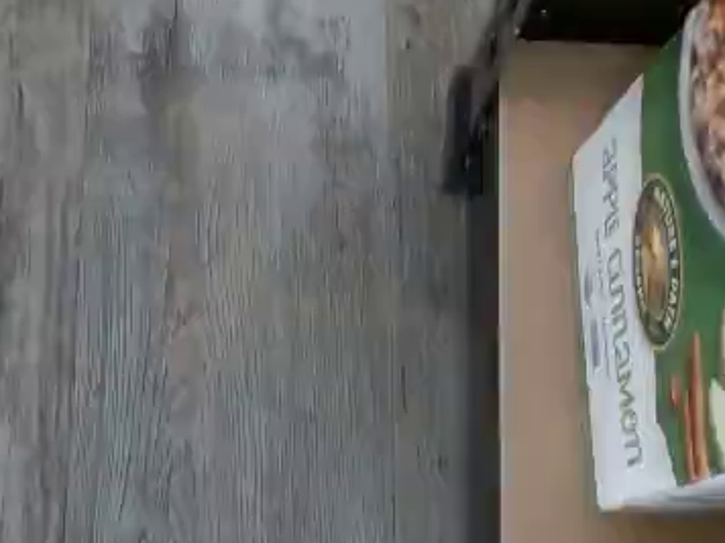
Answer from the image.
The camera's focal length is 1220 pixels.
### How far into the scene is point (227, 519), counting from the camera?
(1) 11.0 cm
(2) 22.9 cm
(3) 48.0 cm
(3) 48.0 cm

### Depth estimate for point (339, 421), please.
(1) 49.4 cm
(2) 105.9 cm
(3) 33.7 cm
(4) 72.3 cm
(1) 49.4 cm

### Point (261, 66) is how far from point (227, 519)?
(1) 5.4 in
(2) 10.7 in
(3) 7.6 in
(3) 7.6 in

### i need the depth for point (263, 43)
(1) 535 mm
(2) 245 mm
(1) 535 mm

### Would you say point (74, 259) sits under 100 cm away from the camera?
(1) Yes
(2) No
(1) Yes

